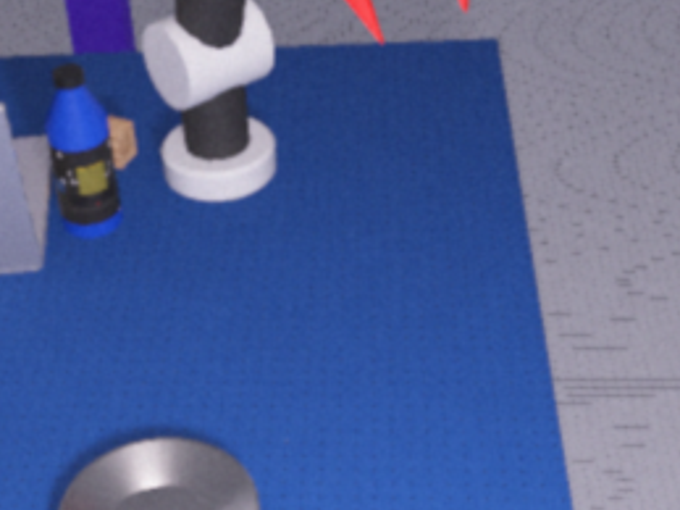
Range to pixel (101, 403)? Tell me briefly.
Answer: Around 1.20 m.
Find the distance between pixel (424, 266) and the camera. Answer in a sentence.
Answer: I'd say 1.33 m.
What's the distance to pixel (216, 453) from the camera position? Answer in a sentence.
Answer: The camera is 1.12 m from pixel (216, 453).
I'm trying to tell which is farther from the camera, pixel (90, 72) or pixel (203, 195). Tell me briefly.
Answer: Looks like pixel (90, 72).
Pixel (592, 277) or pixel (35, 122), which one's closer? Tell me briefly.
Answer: Looks like pixel (35, 122).
